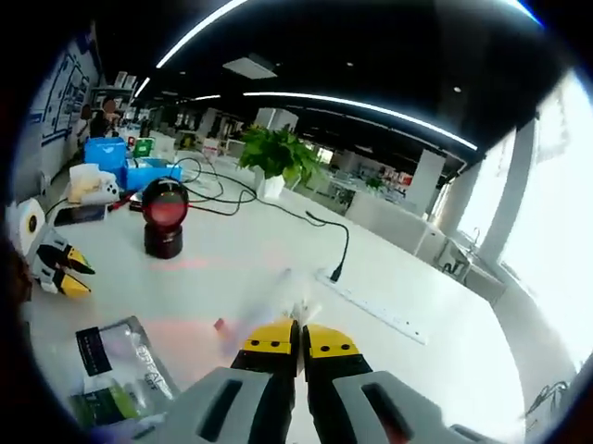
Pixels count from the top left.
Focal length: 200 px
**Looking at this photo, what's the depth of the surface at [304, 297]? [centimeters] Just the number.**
34.0

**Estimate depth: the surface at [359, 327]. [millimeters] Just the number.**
307

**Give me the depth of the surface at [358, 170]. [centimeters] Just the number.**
479.8

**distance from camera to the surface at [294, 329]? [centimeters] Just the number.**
9.6

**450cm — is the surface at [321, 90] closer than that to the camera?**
Yes.

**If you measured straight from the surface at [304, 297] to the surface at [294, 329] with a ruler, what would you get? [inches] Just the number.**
10.0

